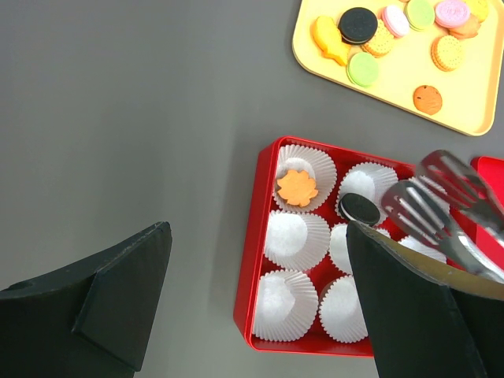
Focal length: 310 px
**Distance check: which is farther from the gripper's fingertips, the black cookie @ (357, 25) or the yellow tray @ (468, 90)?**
The yellow tray

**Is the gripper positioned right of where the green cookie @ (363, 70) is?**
Nope

